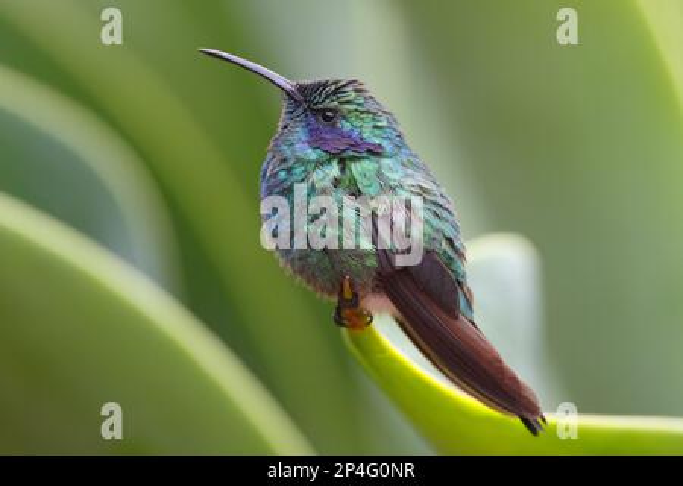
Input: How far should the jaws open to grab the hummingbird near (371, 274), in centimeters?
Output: 3.2 cm
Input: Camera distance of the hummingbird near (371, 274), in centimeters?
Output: 24.5 cm
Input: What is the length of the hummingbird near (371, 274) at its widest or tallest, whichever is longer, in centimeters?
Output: 9.5 cm
